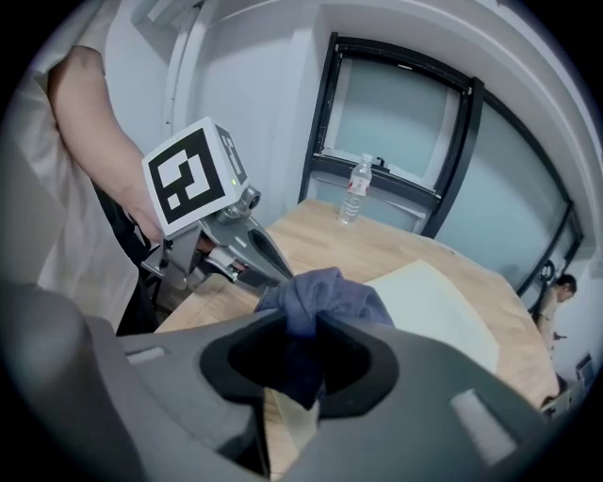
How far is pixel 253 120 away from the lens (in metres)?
0.59

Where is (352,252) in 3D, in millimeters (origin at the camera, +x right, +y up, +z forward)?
(124, -31, 339)

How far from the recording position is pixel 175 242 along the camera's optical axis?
0.09 metres

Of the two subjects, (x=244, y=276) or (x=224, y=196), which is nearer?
(x=224, y=196)

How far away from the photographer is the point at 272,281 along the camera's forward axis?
0.452ft

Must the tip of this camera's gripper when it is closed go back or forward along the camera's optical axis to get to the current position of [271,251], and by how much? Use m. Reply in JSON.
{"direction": "forward", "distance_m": 0.072}

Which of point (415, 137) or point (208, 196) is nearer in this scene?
point (208, 196)

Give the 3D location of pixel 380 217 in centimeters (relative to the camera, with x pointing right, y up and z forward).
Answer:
(54.7, 15.7, 92.6)

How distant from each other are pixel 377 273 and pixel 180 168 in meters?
0.35

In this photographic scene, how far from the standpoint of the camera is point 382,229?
0.50 meters

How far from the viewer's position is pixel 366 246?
376 mm

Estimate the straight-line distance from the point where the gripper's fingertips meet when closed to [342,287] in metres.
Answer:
0.04

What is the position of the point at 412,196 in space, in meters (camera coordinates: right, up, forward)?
(0.685, 0.274, 0.741)

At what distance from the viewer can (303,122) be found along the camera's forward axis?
0.63 metres

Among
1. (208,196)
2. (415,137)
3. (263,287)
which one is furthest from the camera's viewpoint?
(415,137)

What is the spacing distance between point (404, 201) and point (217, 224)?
1043mm

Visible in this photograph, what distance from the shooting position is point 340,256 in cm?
31.8

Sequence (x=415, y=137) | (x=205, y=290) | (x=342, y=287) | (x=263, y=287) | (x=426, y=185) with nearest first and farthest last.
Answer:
1. (x=342, y=287)
2. (x=263, y=287)
3. (x=205, y=290)
4. (x=415, y=137)
5. (x=426, y=185)

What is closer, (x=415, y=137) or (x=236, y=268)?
(x=236, y=268)

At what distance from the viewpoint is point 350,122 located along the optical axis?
0.72m

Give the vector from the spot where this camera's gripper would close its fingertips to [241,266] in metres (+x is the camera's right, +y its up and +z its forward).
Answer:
(-0.049, 0.028, 0.019)

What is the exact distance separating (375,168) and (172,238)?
97.9 cm

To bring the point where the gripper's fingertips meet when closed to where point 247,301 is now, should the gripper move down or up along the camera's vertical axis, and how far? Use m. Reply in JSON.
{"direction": "down", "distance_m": 0.036}

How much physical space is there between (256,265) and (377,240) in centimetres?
40.3

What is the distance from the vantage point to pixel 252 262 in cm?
12.2

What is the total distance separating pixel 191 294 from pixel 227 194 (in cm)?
18.8

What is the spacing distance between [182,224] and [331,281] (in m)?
0.12
